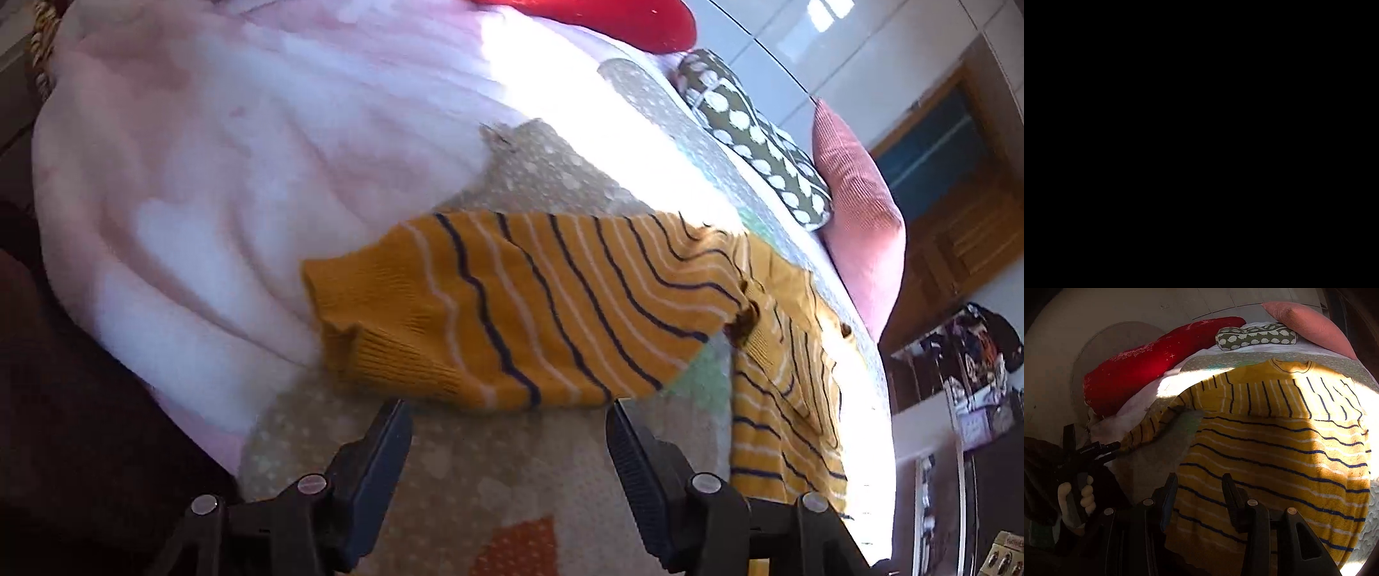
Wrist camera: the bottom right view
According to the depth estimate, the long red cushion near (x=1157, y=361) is 605 mm from the camera.
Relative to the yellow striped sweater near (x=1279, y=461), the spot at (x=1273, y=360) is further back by 142 mm.
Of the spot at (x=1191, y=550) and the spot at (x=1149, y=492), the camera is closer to the spot at (x=1191, y=550).
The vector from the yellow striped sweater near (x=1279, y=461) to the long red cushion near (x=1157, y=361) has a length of 703 mm.
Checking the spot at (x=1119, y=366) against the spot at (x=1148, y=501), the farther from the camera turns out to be the spot at (x=1119, y=366).
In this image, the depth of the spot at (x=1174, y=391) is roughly 484 mm.
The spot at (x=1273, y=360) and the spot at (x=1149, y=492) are 491 mm apart.
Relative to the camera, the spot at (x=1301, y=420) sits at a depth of 201 mm.
